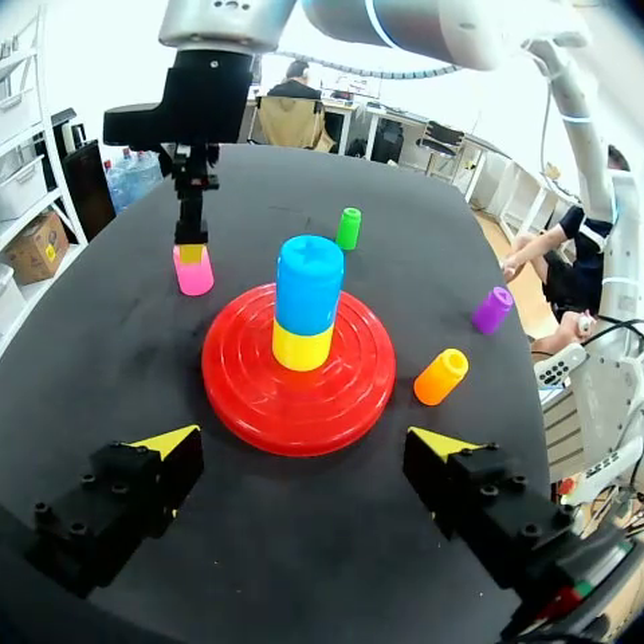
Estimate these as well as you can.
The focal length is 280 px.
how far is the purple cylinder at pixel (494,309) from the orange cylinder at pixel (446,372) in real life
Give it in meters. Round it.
The distance is about 0.14 meters.
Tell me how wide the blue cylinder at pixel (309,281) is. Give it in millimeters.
Just about 39 millimeters.
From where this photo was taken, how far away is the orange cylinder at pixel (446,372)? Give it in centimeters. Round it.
About 21 centimeters.
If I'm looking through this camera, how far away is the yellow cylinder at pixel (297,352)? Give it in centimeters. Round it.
That's 21 centimeters.
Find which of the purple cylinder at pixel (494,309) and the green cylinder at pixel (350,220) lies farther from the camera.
The green cylinder, I'd say.
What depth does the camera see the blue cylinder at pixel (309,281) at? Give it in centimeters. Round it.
Looks like 16 centimeters.
